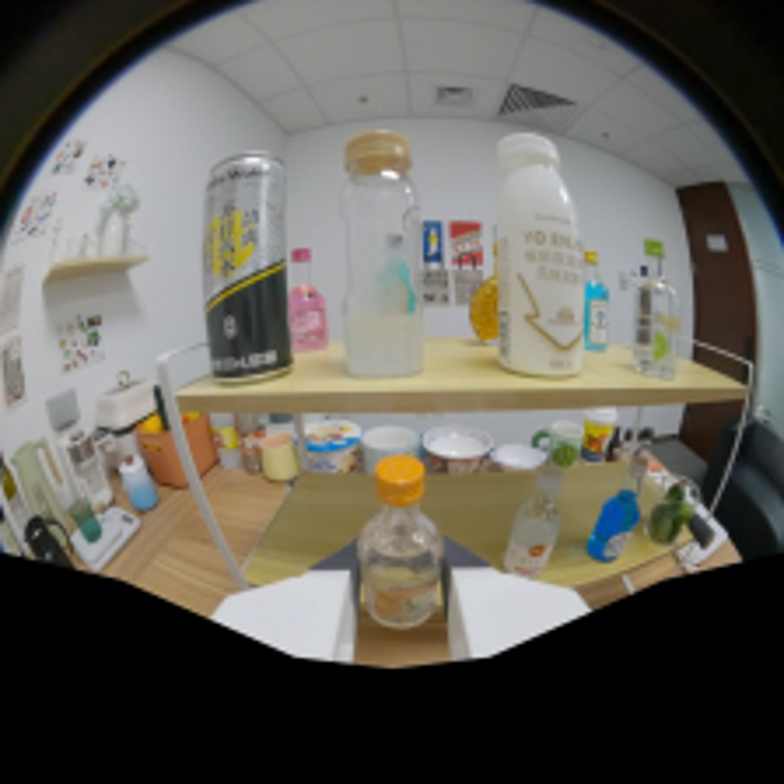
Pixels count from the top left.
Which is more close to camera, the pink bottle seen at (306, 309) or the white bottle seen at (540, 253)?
the white bottle
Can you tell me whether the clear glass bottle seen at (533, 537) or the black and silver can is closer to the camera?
the black and silver can
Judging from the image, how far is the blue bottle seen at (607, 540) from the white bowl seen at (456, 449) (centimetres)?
44 centimeters
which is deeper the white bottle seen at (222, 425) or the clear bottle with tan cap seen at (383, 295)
the white bottle
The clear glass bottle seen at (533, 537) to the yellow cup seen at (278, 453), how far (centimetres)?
55 centimeters
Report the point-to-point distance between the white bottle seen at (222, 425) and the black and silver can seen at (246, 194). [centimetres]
63 centimeters
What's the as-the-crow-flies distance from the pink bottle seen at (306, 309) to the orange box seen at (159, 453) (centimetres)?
57 centimeters
